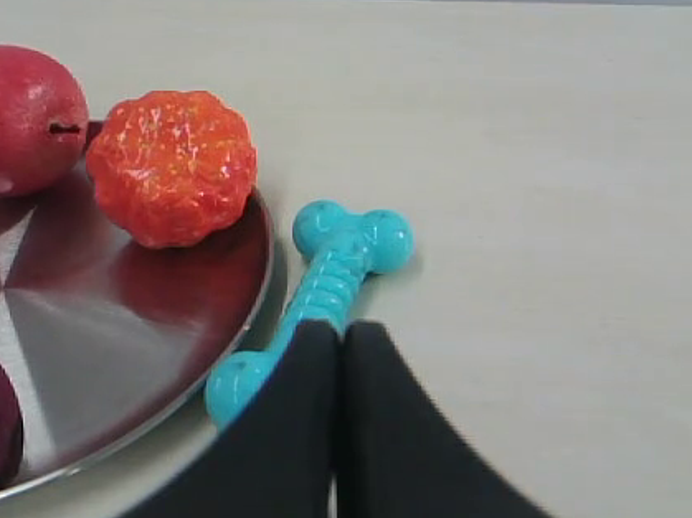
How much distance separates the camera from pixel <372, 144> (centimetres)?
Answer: 48.9 cm
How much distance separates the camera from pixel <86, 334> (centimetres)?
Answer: 37.0 cm
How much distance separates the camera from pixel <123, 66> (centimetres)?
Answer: 57.0 cm
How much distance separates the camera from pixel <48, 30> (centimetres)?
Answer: 62.1 cm
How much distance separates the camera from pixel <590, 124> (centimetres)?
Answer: 50.3 cm
